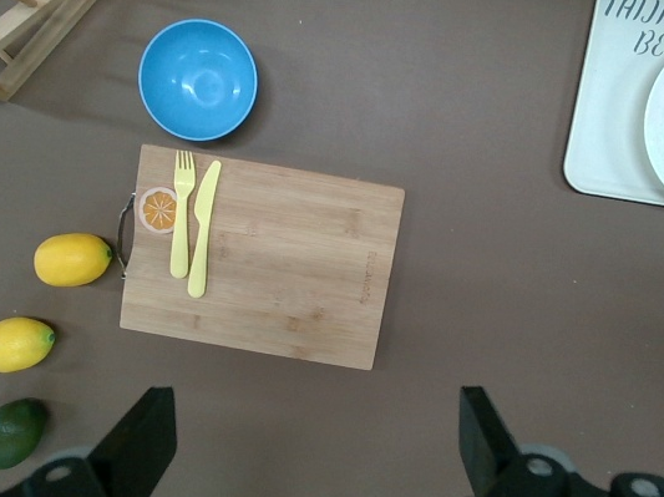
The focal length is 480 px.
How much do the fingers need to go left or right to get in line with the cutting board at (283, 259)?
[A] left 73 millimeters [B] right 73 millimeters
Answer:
A
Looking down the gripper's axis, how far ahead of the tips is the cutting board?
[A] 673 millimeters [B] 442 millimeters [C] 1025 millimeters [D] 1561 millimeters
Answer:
B
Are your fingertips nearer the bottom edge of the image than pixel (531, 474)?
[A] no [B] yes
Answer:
A
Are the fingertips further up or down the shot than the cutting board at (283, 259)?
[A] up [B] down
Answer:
B
